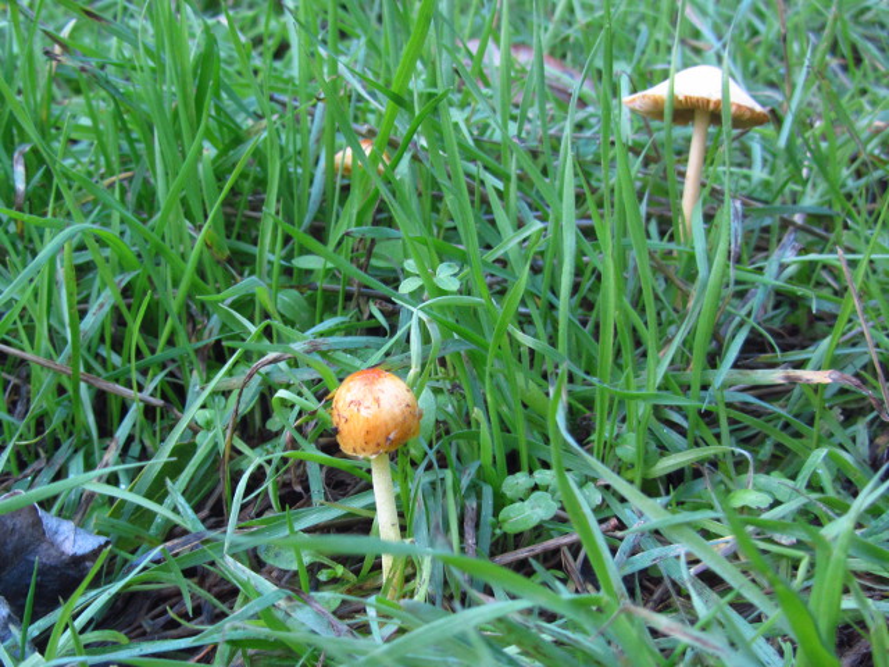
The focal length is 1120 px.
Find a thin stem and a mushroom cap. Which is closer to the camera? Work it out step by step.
Thin stem: pixel (385, 512), depth ≈ 27.0 cm
Mushroom cap: pixel (699, 99), depth ≈ 36.8 cm
Compare the depths: 27.0 < 36.8
Closer to the camera: thin stem
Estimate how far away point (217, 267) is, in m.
0.347
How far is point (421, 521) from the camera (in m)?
0.281
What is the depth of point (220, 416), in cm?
31.5
